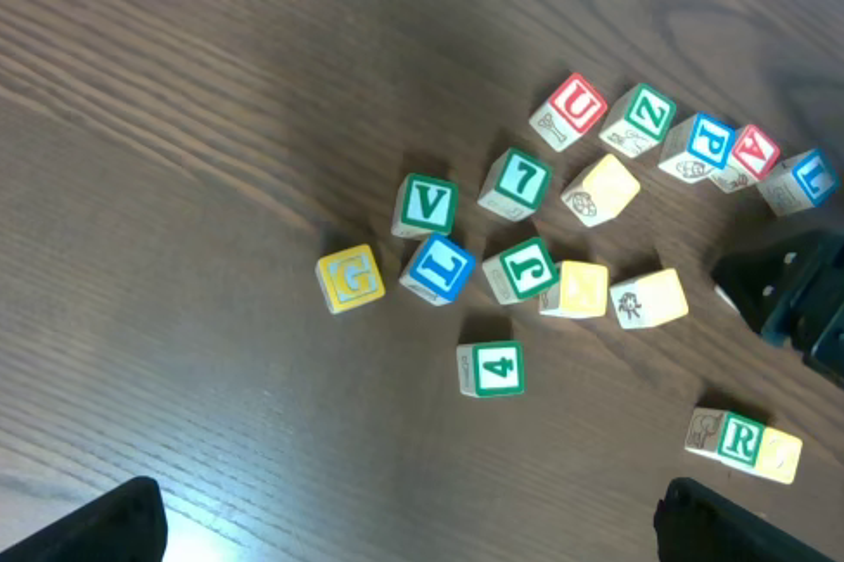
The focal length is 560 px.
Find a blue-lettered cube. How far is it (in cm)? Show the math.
Position in the image: (440, 268)
Opposite edges: (423, 296), (454, 246)
Size in the image = √((454 − 423)² + (296 − 246)²) = 59 px
Physical size ≈ 3.3 cm
Distance = focal length × physical size ÷ size in the image = 560 × 3.3 ÷ 59 = 31.3 cm
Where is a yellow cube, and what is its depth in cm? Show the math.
Position in the image: (346, 270)
Opposite edges: (322, 288), (378, 269)
Size in the image = √((378 − 322)² + (288 − 269)²) = 59 px
Physical size ≈ 3.2 cm
Distance = focal length × physical size ÷ size in the image = 560 × 3.2 ÷ 59 = 30.4 cm
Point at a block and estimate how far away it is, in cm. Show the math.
Position in the image: (573, 106)
Opposite edges: (552, 97), (587, 132)
Size in the image = √((587 − 552)² + (132 − 97)²) = 49 px
Physical size ≈ 3.1 cm
Distance = focal length × physical size ÷ size in the image = 560 × 3.1 ÷ 49 = 35.4 cm
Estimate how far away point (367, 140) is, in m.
0.347
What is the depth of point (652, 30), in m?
0.395
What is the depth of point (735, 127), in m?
0.403
